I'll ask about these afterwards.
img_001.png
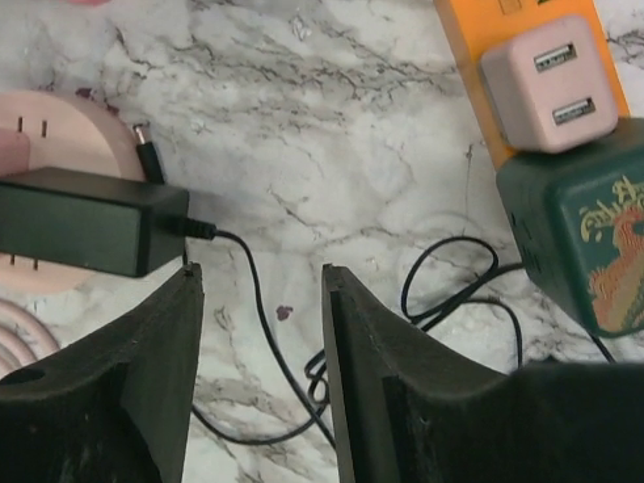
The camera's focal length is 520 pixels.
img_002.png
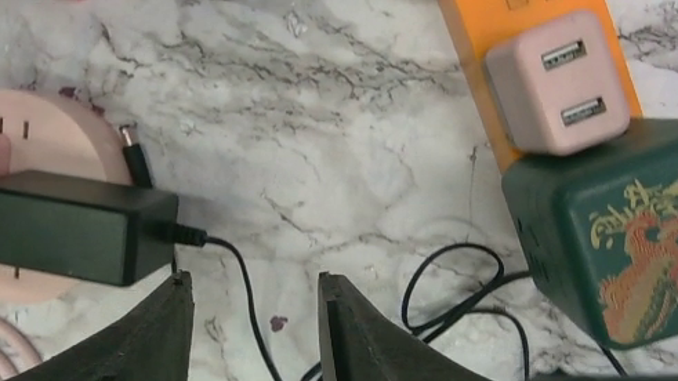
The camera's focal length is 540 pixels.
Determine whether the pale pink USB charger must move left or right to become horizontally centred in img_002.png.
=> left
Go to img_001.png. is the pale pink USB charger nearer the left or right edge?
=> right
